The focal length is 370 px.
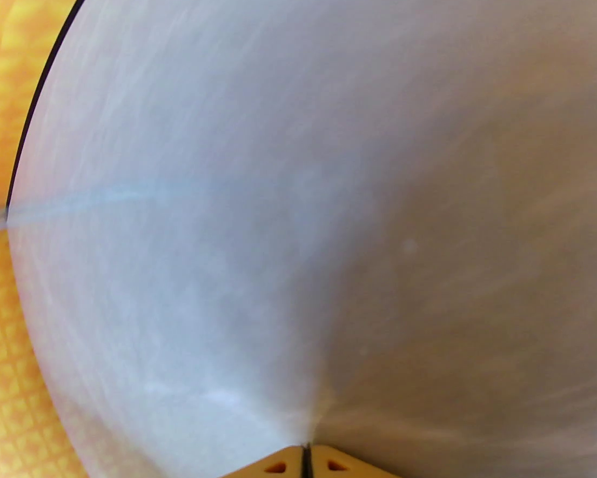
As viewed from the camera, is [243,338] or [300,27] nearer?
[300,27]

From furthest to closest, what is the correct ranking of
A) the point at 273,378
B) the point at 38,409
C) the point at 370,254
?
the point at 38,409
the point at 273,378
the point at 370,254

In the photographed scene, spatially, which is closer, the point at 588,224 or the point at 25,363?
the point at 588,224

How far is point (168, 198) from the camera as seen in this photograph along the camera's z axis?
0.344ft

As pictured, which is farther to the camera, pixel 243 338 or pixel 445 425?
pixel 243 338

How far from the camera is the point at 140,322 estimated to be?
13.3 centimetres

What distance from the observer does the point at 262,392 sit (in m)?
0.091

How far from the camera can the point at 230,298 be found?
9.2cm

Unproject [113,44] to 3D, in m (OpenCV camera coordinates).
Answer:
(-0.080, -0.087, 0.124)

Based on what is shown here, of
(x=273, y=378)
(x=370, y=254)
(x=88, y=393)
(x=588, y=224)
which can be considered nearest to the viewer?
(x=588, y=224)

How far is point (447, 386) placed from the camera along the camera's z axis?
58 mm

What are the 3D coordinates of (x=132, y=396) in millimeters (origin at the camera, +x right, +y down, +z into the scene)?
(-88, 81, 162)

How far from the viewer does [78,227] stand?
17.0 centimetres

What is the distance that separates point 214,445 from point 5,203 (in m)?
0.673

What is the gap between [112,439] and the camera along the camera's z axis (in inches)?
8.88

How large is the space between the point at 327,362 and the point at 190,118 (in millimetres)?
72

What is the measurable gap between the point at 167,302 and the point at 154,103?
0.218ft

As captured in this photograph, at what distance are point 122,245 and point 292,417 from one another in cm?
9.4

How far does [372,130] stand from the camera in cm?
6.1

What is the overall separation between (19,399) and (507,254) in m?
0.784

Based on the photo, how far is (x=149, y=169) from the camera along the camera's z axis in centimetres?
11.0

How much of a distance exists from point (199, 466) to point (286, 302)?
0.105 m

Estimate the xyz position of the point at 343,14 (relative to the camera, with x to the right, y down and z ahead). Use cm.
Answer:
(0.9, -4.4, 6.0)
